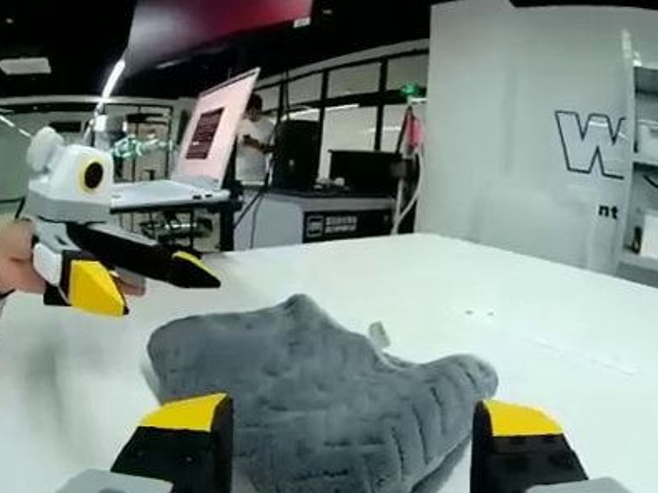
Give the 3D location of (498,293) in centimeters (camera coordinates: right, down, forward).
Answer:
(30.2, 8.6, 57.2)

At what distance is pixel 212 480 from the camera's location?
0.07m

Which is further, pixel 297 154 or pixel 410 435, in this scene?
pixel 297 154

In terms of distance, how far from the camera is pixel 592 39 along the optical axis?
67.32 inches

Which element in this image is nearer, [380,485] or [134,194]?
[380,485]

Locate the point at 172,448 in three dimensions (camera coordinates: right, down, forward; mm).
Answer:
(-40, 51, 72)

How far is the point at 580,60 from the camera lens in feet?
5.99

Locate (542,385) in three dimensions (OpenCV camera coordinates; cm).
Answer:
(21.4, 14.2, 28.8)

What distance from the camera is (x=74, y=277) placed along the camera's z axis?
0.580 feet

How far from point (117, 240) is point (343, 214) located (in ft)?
7.55

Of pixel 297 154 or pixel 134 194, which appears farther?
pixel 297 154

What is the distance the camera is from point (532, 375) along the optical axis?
12.05 inches

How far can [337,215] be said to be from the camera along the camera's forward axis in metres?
2.52

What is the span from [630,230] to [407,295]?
1.98 m

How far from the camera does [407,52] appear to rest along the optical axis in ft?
11.05

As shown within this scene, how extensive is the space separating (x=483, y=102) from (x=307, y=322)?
2.69 meters

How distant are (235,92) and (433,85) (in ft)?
8.24

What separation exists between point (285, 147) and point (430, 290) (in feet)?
8.06

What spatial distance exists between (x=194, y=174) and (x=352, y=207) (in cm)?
194.5

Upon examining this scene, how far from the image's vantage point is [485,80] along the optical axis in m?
2.36

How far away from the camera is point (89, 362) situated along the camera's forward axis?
27.2cm

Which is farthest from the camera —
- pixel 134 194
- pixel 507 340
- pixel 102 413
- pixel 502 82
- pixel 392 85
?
pixel 392 85

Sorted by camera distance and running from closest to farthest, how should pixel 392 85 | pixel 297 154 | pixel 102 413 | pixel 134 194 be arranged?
pixel 102 413, pixel 134 194, pixel 297 154, pixel 392 85
